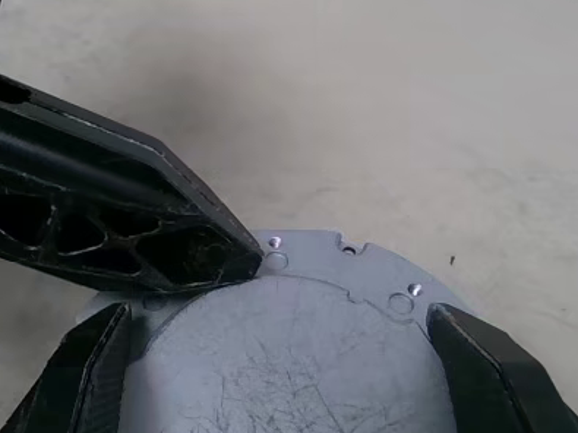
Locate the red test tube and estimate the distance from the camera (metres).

No red test tube in view.

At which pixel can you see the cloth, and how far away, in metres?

Cloth not found.

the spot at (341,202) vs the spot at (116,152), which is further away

The spot at (341,202).

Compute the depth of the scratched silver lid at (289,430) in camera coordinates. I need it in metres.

0.091 m.

